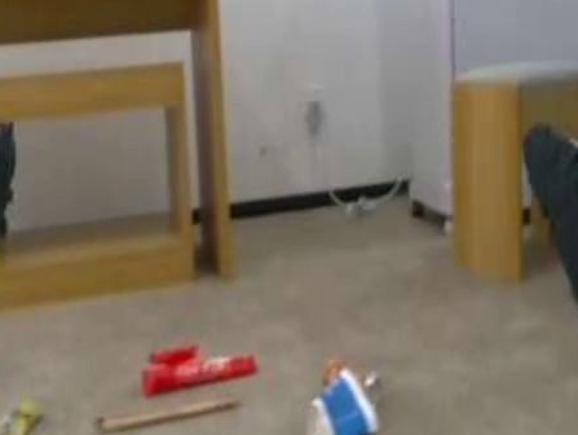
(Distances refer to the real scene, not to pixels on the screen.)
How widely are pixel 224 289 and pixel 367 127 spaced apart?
3.566ft

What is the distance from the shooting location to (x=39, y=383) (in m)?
1.276

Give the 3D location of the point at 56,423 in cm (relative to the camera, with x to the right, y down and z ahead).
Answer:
(-43.4, 28.8, 113.3)

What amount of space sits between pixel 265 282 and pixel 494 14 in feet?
3.311

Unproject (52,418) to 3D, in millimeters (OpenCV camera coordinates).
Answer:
(-449, 285, 1151)

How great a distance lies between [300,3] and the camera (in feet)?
8.073

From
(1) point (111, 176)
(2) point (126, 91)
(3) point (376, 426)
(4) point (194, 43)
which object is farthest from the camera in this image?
(1) point (111, 176)

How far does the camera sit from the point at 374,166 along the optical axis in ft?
8.618

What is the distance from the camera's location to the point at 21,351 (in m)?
1.419

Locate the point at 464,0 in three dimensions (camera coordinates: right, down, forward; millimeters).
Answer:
(559, -525, 2018)

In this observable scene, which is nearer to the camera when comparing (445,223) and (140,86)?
(140,86)

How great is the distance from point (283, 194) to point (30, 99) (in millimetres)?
1151

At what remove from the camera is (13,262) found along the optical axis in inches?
66.63

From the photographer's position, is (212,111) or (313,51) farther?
(313,51)

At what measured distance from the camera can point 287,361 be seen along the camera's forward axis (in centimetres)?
133.1

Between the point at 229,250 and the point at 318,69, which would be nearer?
the point at 229,250

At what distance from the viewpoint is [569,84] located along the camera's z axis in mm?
1728

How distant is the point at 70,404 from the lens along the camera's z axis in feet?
3.931

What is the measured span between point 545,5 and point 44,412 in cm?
180.0

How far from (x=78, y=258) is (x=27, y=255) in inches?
6.79

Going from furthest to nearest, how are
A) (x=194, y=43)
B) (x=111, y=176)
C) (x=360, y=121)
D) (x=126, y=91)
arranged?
1. (x=360, y=121)
2. (x=111, y=176)
3. (x=194, y=43)
4. (x=126, y=91)

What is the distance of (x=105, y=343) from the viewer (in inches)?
56.47

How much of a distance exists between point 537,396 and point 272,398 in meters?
0.481
